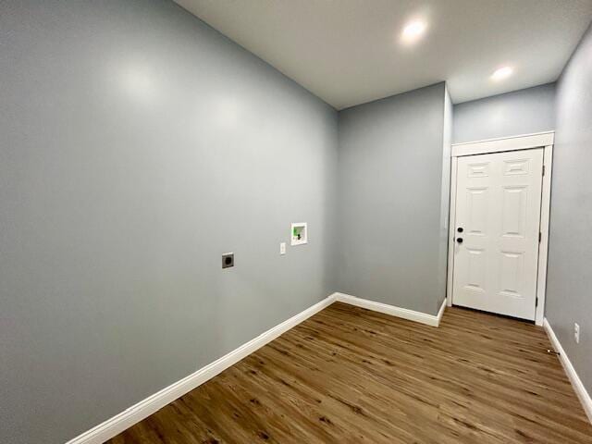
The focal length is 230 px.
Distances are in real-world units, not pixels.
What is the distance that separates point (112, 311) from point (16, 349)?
369 mm

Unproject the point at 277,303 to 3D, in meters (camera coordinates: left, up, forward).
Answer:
(0.20, -0.89, 2.51)

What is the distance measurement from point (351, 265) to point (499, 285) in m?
1.84

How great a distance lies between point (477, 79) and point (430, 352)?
289cm

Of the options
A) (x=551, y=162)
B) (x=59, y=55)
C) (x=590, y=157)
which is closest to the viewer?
(x=59, y=55)

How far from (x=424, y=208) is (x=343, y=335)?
173 cm

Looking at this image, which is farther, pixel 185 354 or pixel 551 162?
pixel 551 162

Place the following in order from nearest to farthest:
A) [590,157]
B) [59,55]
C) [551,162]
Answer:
[59,55] → [590,157] → [551,162]

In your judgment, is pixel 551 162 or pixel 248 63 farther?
pixel 551 162

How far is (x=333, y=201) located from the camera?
3.38 meters

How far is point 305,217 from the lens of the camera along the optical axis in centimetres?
285

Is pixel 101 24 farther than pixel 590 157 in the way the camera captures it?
No

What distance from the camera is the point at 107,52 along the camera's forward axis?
1.31 m

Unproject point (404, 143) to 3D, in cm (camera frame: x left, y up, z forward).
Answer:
(-133, 96, 285)

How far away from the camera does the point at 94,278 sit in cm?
130

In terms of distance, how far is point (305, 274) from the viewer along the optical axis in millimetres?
2902

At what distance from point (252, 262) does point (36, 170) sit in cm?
150

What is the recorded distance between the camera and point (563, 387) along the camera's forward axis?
1762 mm

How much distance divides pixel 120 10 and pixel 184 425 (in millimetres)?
2530

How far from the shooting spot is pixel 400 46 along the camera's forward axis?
2.02 metres

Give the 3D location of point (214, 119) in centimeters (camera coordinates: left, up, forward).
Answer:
(65, 81, 185)

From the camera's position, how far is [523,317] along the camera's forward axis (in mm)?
2805

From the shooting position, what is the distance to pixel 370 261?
125 inches
